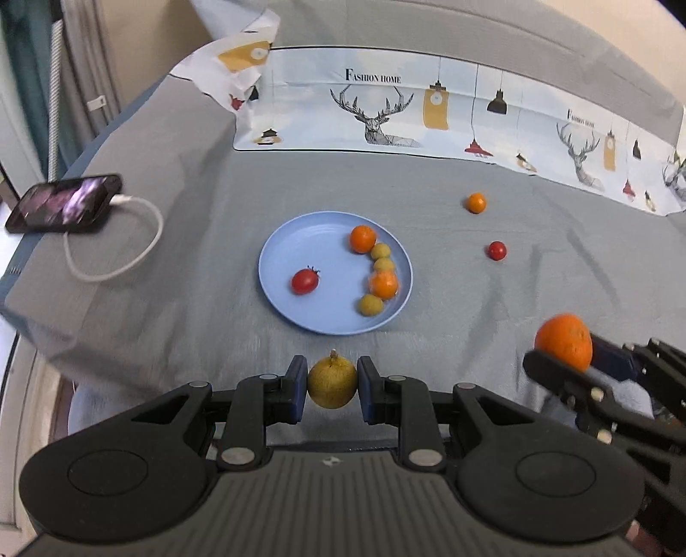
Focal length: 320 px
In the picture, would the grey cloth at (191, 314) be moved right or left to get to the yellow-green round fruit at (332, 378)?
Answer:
Right.
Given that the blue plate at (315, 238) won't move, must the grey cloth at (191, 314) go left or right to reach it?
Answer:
Right.
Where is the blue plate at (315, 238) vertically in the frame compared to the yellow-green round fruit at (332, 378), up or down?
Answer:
Up.
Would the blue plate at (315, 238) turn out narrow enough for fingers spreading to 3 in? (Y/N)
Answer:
N.
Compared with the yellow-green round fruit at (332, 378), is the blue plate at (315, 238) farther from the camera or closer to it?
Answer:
Farther.
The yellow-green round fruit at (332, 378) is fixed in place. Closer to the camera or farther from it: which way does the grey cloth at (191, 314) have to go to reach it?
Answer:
Closer.
